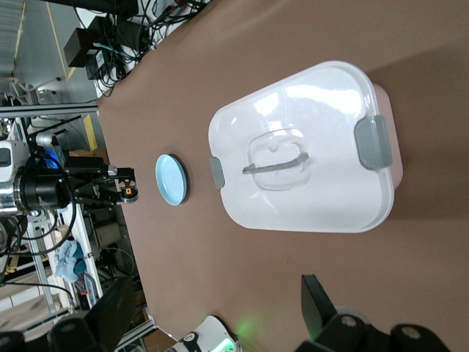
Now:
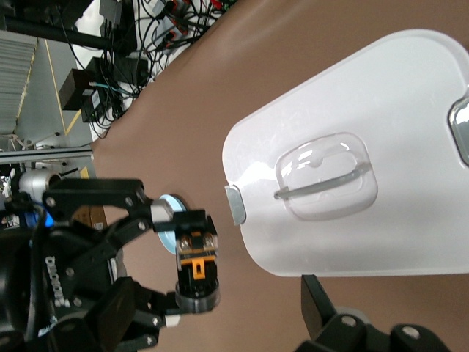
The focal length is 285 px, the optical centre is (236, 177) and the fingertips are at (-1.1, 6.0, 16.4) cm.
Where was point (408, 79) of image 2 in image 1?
[333, 98]
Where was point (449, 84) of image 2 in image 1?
[356, 107]
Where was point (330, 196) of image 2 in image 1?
[282, 174]
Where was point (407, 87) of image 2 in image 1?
[333, 104]
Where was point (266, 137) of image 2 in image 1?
[240, 124]
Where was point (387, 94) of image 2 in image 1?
[320, 107]
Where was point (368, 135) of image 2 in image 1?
[307, 133]
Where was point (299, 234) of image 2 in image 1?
[261, 199]
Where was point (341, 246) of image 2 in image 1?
[287, 210]
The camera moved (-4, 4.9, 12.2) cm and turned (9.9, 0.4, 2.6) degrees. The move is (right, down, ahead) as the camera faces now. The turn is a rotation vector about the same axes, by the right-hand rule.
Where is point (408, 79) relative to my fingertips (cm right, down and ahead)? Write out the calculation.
Match in image 1: (333, 98)
Lens distortion: small
With the camera's turn undone = (333, 98) rotated by (-9.9, -0.4, -2.6) degrees = (325, 145)
Disparity in x = 325 - 408 = -83 px
Pixels from centre = 325 - 236 = 89 px
Depth = (focal length * move right - pixels from centre * move ahead) / disparity = (285 * (-4) - 89 * 12.2) / (-83) = (-1140 - 1085.8) / (-83) = -2225.8 / (-83) = 26.8 cm
Right of the camera: about 16.4 cm
Down from the camera: about -9.3 cm
Offset = (right, down, depth) - fingertips = (16.4, -9.3, 26.8) - (-1.1, 6.0, 16.4) = (17.5, -15.3, 10.4) cm
Would closing now pinch that exact spot? no
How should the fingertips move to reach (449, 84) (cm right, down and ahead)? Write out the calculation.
Match in image 1: (356, 107)
Lens distortion: small
With the camera's turn undone = (356, 107) rotated by (-9.9, -0.4, -2.6) degrees = (348, 153)
Disparity in x = 348 - 449 = -101 px
Pixels from centre = 348 - 236 = 112 px
Depth = (focal length * move right - pixels from centre * move ahead) / disparity = (285 * (-4) - 112 * 12.2) / (-101) = (-1140 - 1366.4) / (-101) = -2506.4 / (-101) = 24.8 cm
Right of the camera: about 18.8 cm
Down from the camera: about -8.2 cm
Offset = (right, down, depth) - fingertips = (18.8, -8.2, 24.8) - (-1.1, 6.0, 16.4) = (19.9, -14.2, 8.4) cm
Would closing now pinch that exact spot? no
